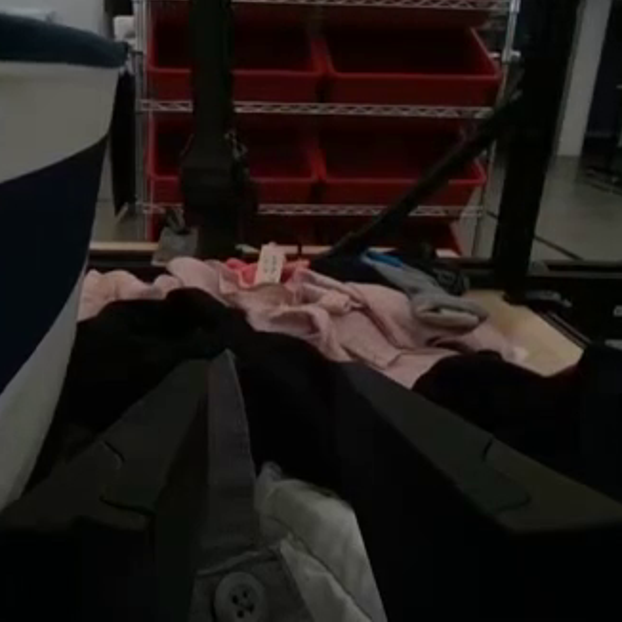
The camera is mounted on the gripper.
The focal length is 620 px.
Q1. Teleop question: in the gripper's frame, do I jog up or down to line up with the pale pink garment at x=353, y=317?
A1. Go down.

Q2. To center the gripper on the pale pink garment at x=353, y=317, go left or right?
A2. The pale pink garment at x=353, y=317? right.

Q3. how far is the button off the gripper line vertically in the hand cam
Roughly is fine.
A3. That's 4 in down, gripper frame.

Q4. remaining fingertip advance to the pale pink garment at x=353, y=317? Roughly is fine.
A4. Still 15 in.

